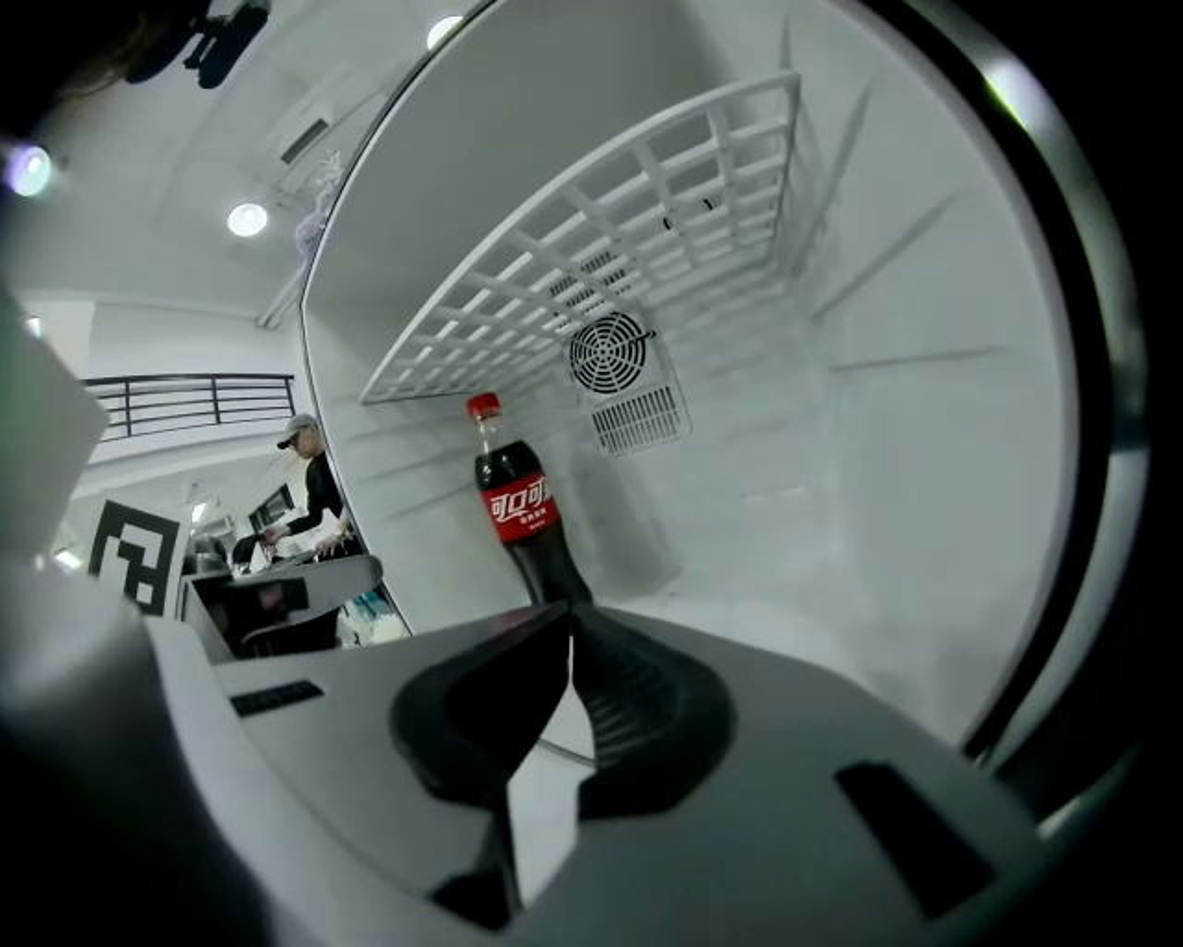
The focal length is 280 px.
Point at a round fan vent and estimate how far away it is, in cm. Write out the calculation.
Location: (607, 352)
Endpoints: (579, 382), (637, 324)
Apparent size = √((637 − 579)² + (382 − 324)²) = 82 px
Real size ≈ 8.0 cm
Distance from the camera = focal length × real size ÷ apparent size = 280 × 8.0 ÷ 82 = 27.3 cm
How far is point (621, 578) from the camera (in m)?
0.338
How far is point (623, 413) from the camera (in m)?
0.280
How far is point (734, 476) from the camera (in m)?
0.242
